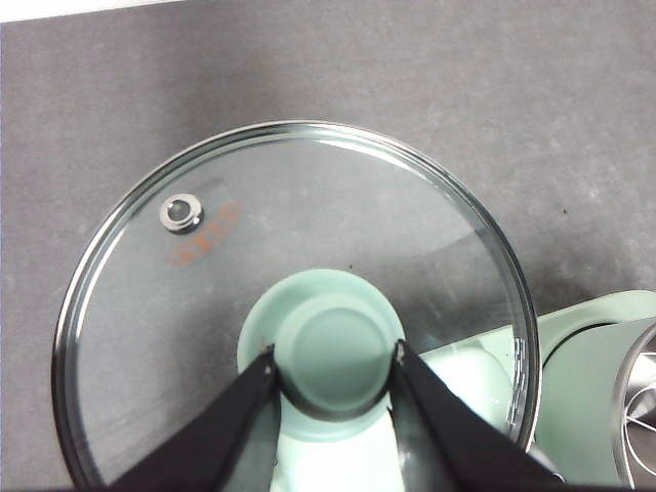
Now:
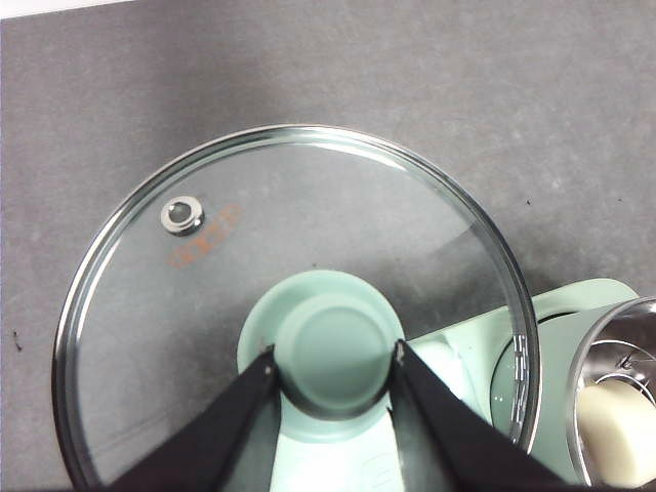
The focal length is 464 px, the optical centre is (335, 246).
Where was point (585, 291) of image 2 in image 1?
[624, 302]
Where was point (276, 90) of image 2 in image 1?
[317, 93]
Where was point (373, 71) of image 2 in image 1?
[413, 76]
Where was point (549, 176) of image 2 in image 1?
[586, 186]
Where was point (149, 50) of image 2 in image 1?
[195, 50]
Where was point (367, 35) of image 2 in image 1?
[408, 40]
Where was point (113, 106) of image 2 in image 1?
[160, 104]
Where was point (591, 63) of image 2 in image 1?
[630, 74]
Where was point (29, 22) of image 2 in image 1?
[79, 18]
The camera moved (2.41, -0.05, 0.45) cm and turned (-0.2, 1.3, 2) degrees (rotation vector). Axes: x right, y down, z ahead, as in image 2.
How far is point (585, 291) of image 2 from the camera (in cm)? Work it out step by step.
Same point in image 1: (624, 302)
Lens distortion: small
With the camera's turn undone = (624, 302) rotated by (0.2, -1.3, -2) degrees = (611, 290)
Shift in x = 611 − 585 = 26 px
Pixels from centre = 611 − 335 = 276 px
Depth = (focal length × move right − pixels from centre × move ahead) / shift = (464 × 2.41 − 276 × 0.45) / 26 = (1118.24 − 124.2) / 26 = 994.04 / 26 = 38.2 cm
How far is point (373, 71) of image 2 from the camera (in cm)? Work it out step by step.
Same point in image 1: (413, 76)
Lens distortion: small
With the camera's turn undone = (413, 76) rotated by (0.2, -1.3, -2) degrees = (396, 72)
Shift in x = 396 − 373 = 23 px
Pixels from centre = 396 − 335 = 61 px
Depth = (focal length × move right − pixels from centre × move ahead) / shift = (464 × 2.41 − 61 × 0.45) / 23 = (1118.24 − 27.45) / 23 = 1090.79 / 23 = 47.4 cm
